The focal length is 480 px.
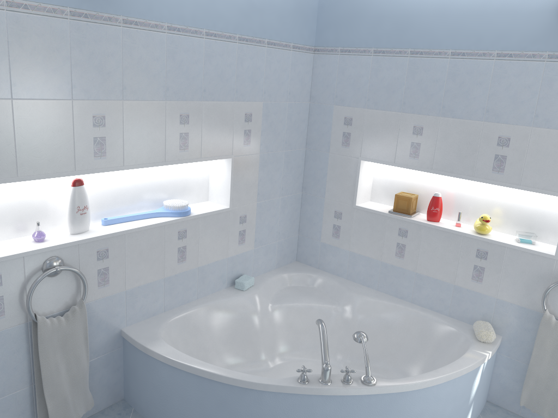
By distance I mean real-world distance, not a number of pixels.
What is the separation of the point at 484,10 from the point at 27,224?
8.56 ft

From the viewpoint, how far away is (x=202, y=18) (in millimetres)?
2583

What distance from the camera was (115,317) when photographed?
258cm

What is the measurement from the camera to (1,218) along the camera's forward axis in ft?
7.23

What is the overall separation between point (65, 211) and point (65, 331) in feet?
1.92

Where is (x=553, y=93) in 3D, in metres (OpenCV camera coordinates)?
(1.41, -0.59, 2.48)

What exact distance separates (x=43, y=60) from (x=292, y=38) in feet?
5.43

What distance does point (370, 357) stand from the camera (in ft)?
10.3

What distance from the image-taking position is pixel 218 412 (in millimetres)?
2359

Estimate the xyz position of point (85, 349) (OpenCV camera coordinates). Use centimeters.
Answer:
(-96, 70, 241)

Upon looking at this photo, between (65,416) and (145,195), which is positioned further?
(145,195)

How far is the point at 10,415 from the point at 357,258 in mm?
2237

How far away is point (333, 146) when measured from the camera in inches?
134

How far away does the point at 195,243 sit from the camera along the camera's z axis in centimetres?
291

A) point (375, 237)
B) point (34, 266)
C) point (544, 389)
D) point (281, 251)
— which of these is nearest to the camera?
point (34, 266)

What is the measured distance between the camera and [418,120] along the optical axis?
2.97 meters

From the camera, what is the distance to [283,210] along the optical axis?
11.5ft

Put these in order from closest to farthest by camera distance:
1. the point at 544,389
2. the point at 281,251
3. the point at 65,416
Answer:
the point at 65,416 < the point at 544,389 < the point at 281,251

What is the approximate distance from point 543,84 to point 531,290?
3.69 ft

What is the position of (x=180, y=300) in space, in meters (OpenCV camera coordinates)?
(-0.60, 0.55, 2.92)

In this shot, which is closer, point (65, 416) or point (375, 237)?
point (65, 416)

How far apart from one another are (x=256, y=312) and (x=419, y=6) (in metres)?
2.13

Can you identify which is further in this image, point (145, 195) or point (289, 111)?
point (289, 111)
